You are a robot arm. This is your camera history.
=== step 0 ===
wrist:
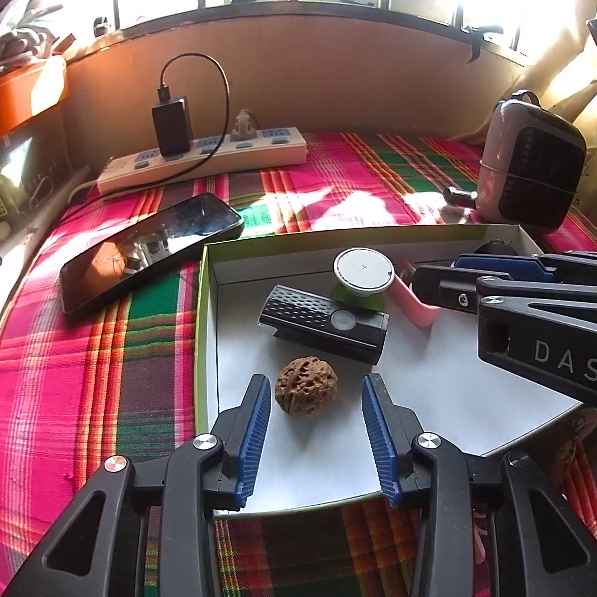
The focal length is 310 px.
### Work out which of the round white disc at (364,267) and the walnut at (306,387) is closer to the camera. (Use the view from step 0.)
the walnut

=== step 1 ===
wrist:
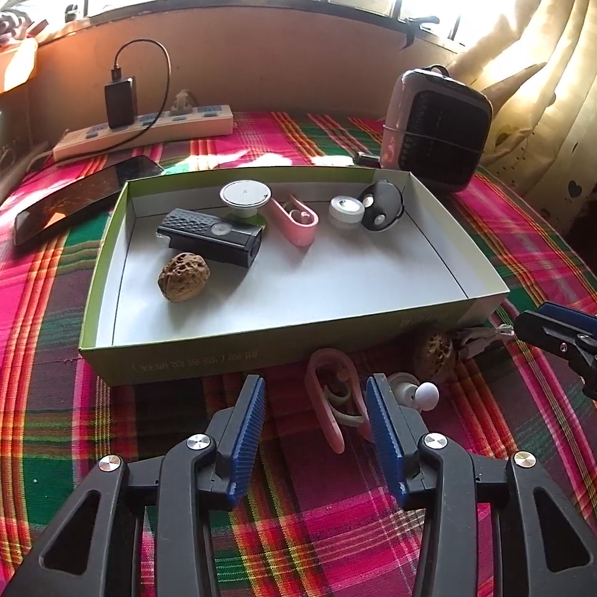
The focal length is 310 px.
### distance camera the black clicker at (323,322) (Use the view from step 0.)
approximately 15.4 cm

